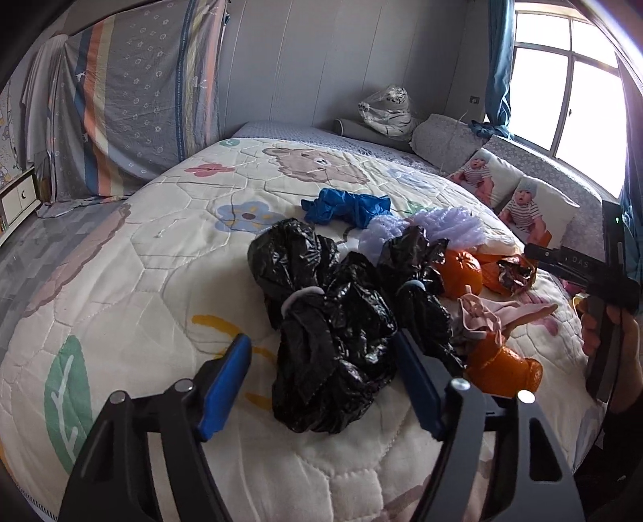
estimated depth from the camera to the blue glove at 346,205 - 0.273 meters
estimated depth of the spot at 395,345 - 0.105 meters
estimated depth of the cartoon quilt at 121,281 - 0.151 meters
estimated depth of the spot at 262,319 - 0.156 meters
